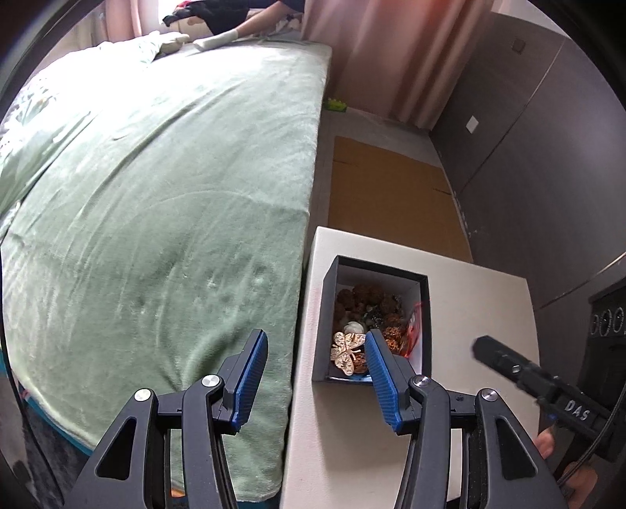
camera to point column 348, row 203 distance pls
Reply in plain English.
91.2 centimetres or so.
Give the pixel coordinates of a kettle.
I'd need a view that shows the kettle, and this one doesn't.
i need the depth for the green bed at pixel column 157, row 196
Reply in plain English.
Maybe 28.0 centimetres.
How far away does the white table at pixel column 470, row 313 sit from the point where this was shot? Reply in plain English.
Roughly 29.0 centimetres from the viewpoint.
